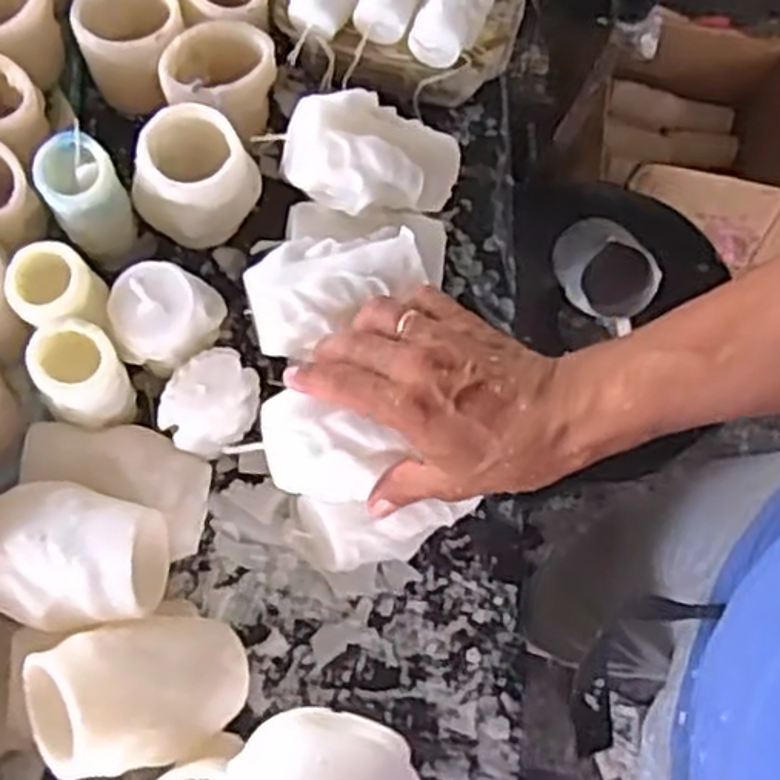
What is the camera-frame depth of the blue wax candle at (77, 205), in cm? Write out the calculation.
Edge pixels: (50, 136), (125, 255)
Real size across the line of sight ~ 9.4 cm
Size in pixels = sqrt((125 - 50)**2 + (255 - 136)**2) = 141 px
Focal length ~ 960 px
Distance = focal length * real size / size in pixels = 960 * 9.4 / 141 = 64.0 cm
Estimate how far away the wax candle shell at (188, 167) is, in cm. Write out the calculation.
Edge pixels: (196, 103), (196, 249)
Real size across the line of sight ~ 9.8 cm
Size in pixels = 249 - 103 = 146 px
Distance = focal length * real size / size in pixels = 960 * 9.8 / 146 = 64.4 cm
